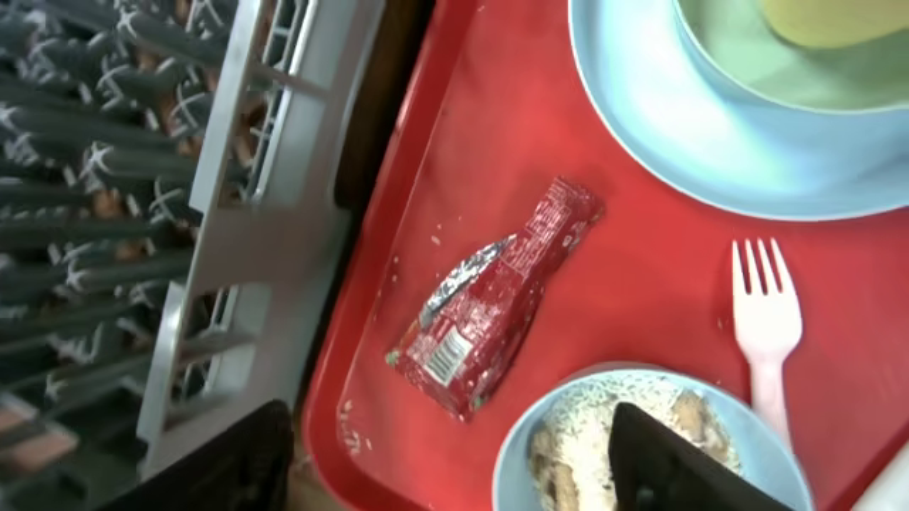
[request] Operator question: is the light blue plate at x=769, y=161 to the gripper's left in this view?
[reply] Nope
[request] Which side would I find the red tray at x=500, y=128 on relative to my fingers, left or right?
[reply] Right
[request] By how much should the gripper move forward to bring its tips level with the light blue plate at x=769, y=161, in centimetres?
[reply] Approximately 12.4 centimetres
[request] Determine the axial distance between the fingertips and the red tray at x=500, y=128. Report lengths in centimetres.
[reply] Approximately 16.2 centimetres
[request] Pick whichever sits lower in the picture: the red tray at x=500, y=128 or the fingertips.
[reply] The fingertips
